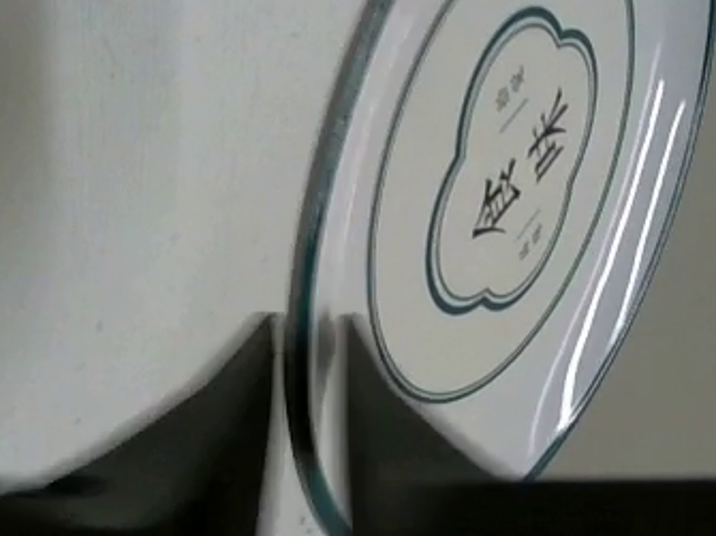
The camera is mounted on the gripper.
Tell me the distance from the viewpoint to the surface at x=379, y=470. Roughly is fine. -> about 8 centimetres
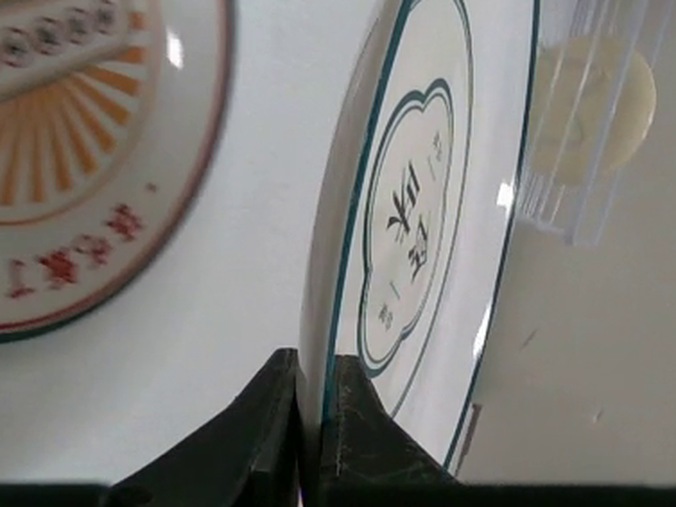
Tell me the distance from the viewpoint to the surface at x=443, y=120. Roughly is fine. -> about 19 centimetres
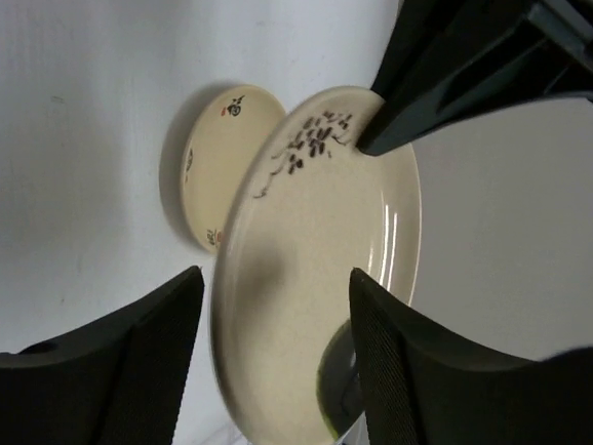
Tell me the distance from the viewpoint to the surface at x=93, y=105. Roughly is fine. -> about 25 centimetres
